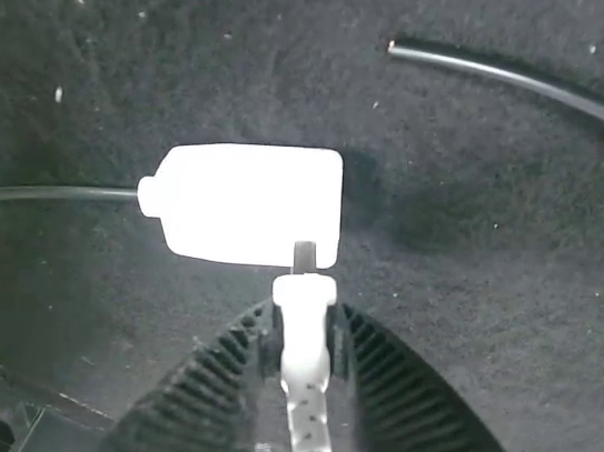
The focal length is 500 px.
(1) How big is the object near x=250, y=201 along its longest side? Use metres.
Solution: Around 0.053 meters.
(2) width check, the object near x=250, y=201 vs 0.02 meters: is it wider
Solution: Yes.
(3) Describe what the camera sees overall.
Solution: A bright white, bottle-shaped object with a dark cord coming from its left side lies on a dark, speckled surface. Another black cable comes in from the right, and a ribbed black gripper with a white middle piece reaches in from the bottom.
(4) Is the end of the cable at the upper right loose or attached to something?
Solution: Loose
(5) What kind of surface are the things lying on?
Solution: A dark, speckled surface
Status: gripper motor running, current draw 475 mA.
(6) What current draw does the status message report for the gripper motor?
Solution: The gripper motor is drawing 475 mA.
